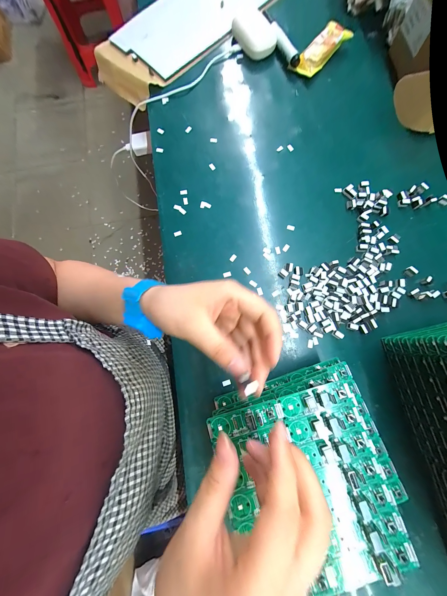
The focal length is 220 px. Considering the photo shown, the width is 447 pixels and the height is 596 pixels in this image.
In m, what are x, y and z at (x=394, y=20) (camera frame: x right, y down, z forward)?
(0.293, -0.477, 0.377)

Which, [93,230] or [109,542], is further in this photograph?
[93,230]

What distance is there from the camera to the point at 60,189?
105.6cm

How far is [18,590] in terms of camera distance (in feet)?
0.39

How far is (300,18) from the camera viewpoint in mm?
436

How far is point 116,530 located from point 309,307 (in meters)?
0.30

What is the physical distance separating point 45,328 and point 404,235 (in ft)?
1.53

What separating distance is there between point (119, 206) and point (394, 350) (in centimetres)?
118.9

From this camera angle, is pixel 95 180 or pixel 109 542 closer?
pixel 109 542

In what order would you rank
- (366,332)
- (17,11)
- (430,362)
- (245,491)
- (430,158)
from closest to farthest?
(245,491), (430,362), (366,332), (430,158), (17,11)

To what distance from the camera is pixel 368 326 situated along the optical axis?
310 mm

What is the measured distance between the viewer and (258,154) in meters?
0.36

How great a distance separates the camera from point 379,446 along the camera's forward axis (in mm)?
240

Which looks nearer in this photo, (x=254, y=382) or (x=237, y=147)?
(x=254, y=382)

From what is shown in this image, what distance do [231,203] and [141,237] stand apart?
84.7cm

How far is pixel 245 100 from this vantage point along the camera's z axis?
1.246 feet

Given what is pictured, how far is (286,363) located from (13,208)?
1456 millimetres

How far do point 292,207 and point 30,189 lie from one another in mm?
1302

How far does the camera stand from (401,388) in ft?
0.98

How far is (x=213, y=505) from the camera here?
12.6 cm

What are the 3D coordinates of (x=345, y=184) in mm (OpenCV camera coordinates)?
(197, -184, 355)

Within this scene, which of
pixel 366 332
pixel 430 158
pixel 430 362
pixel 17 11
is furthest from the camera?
pixel 17 11

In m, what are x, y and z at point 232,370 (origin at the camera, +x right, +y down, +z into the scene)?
(0.007, 0.056, 0.168)
